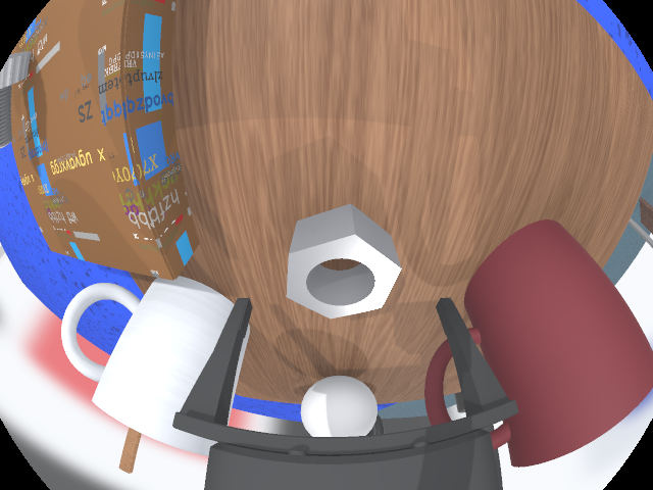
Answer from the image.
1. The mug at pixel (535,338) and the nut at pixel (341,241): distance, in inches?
3.4 inches
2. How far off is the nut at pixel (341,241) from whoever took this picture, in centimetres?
7.0 centimetres
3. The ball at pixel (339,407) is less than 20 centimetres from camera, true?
yes
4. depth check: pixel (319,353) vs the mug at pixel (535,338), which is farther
pixel (319,353)
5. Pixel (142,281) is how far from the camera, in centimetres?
12.0 centimetres
